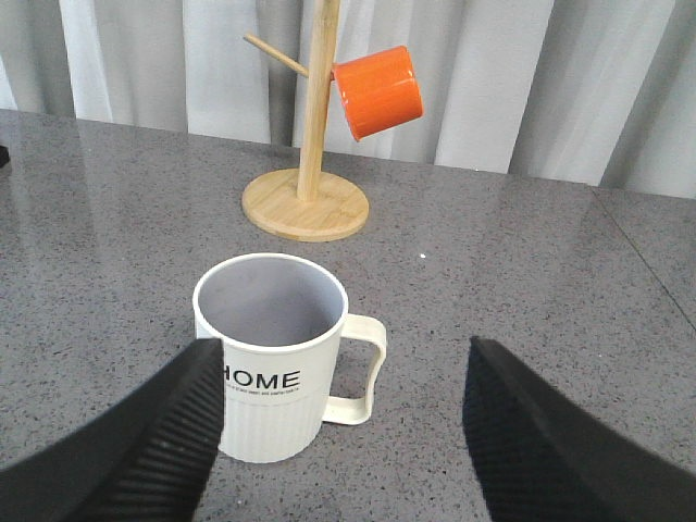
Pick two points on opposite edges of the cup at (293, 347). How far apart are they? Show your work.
Physical size: about 11.3 cm
Endpoints: (274, 254), (313, 438)
Apparent size = sqrt((313 - 274)^2 + (438 - 254)^2) = 188 px
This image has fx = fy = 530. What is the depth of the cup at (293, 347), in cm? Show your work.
Depth = focal length * physical size / apparent size = 530 * 11.3 / 188 = 31.9 cm
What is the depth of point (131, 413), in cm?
8.1
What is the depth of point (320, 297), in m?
0.322
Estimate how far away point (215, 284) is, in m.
0.308
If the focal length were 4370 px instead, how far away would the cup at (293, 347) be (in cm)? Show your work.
Depth = focal length * physical size / apparent size = 4370 * 11.3 / 188 = 262.7 cm
